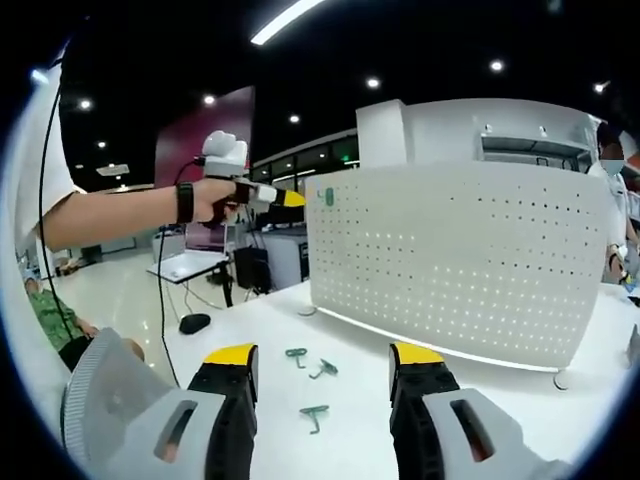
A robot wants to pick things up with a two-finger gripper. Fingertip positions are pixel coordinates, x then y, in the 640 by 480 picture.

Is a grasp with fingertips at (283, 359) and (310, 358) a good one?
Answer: No

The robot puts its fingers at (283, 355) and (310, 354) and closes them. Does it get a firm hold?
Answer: Yes

